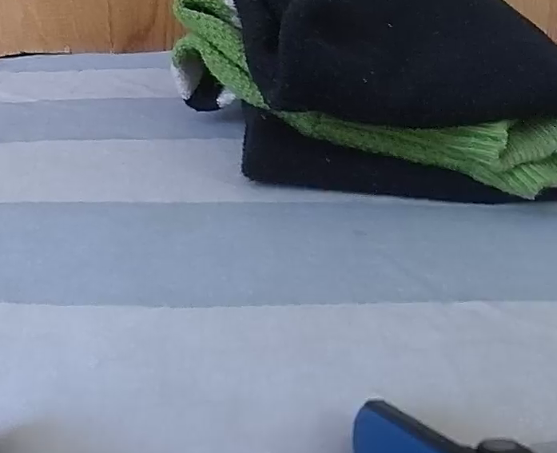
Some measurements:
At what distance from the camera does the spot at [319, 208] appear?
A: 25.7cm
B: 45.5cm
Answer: A
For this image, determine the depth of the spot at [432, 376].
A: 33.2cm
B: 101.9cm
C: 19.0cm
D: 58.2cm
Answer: C
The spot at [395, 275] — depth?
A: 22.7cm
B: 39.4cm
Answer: A
